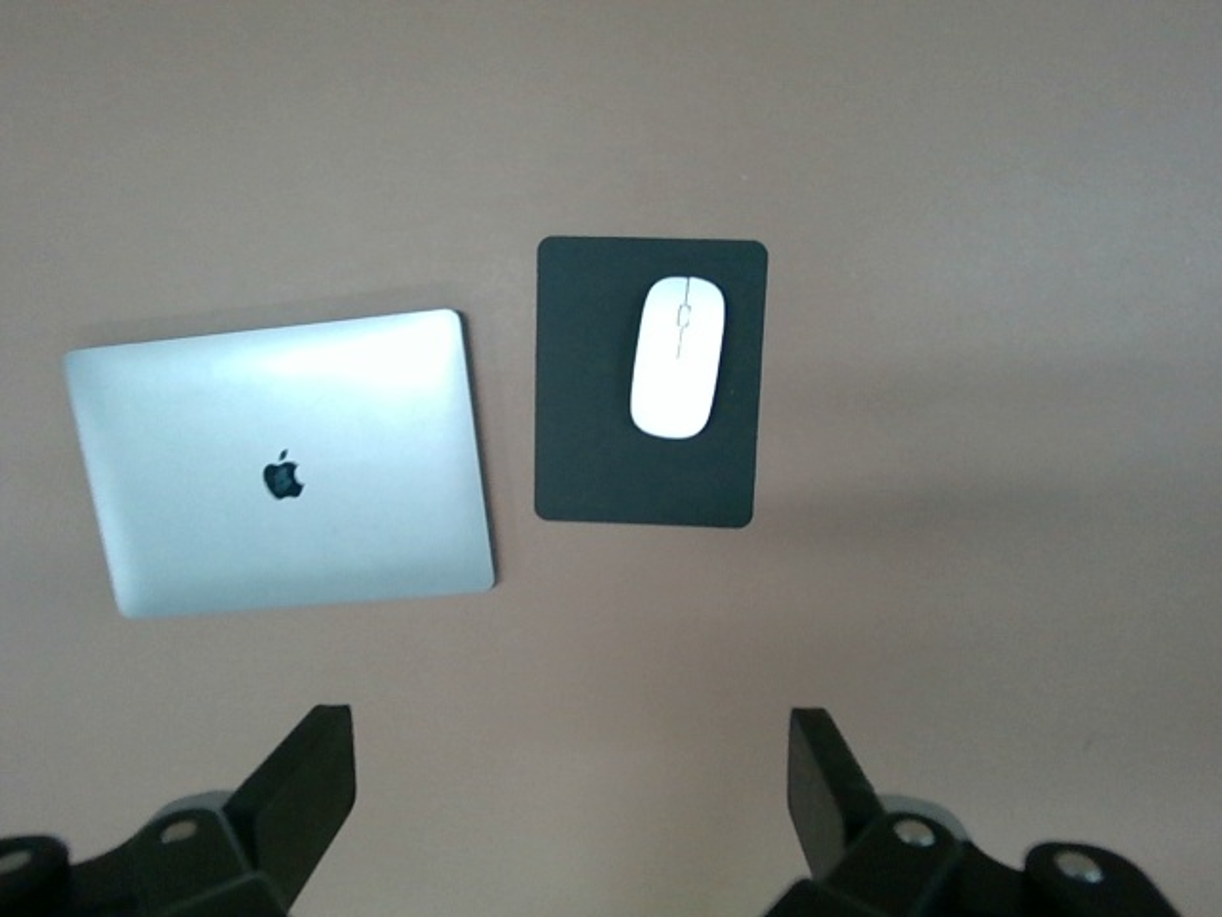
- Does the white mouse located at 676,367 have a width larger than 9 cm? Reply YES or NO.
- NO.
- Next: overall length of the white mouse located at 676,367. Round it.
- About 11 cm.
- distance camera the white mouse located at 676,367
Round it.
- About 52 cm.
